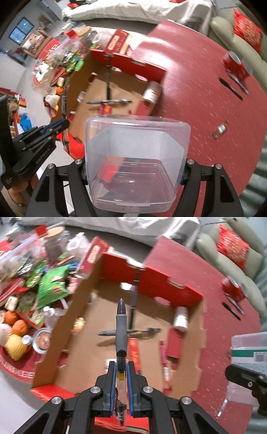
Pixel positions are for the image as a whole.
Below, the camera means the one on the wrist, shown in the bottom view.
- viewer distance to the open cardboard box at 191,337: 0.25m
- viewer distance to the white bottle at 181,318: 0.29m
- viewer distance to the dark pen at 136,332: 0.27m
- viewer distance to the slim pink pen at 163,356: 0.27m
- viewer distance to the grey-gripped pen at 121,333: 0.11m
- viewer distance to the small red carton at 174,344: 0.28m
